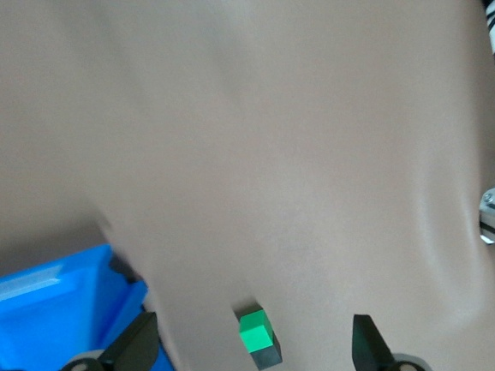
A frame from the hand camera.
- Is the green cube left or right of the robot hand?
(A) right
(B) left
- B
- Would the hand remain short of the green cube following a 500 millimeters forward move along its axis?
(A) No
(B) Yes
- A
